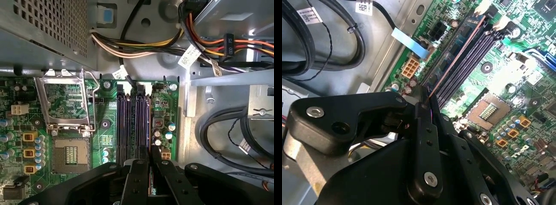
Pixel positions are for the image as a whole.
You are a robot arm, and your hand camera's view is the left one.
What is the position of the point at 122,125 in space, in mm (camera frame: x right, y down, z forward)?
(-15, 23, 181)

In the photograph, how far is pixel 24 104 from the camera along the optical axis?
0.18m

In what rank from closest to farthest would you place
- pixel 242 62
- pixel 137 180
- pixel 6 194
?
pixel 137 180, pixel 242 62, pixel 6 194

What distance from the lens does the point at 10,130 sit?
18.4 centimetres

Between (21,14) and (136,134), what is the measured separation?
0.14 meters

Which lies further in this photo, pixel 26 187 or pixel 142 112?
pixel 26 187

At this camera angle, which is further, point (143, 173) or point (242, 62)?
point (242, 62)

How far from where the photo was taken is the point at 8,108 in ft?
0.60

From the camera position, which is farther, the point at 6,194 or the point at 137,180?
the point at 6,194

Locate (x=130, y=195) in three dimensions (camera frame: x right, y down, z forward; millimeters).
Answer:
(-3, 42, 77)

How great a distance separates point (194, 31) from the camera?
14.3 cm

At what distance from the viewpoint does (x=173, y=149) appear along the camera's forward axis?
0.629 feet

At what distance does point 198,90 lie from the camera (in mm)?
197

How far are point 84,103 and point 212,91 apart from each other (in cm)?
14.4

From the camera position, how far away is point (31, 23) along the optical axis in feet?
0.22

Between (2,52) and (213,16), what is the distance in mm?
138

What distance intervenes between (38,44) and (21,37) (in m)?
0.01

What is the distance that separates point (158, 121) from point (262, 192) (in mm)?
113

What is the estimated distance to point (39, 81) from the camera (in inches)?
6.17

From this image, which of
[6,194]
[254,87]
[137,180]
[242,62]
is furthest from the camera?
[6,194]

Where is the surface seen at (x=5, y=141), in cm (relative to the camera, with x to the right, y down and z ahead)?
(-13.9, 3.9, 17.7)

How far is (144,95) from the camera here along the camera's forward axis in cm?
16.7

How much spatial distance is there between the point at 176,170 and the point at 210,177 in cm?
2.0
